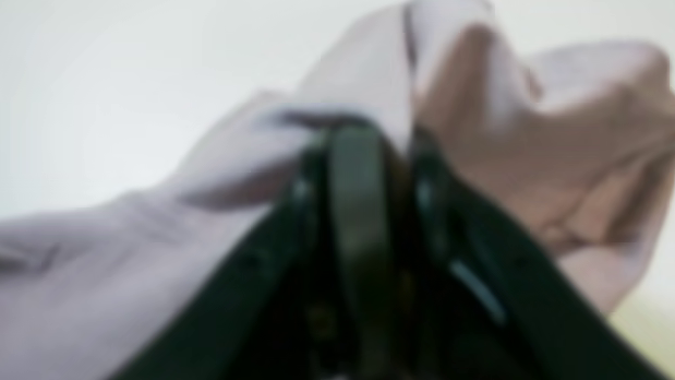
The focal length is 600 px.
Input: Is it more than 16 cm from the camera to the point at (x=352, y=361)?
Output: no
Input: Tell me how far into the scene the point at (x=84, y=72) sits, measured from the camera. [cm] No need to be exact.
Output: ~27 cm
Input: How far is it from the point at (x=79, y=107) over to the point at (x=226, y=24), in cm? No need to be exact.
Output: ~7 cm
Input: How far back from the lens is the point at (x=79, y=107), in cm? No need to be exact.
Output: ~26 cm
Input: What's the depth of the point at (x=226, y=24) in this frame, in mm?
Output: ~271 mm
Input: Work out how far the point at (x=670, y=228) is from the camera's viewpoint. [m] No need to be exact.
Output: ~0.21 m
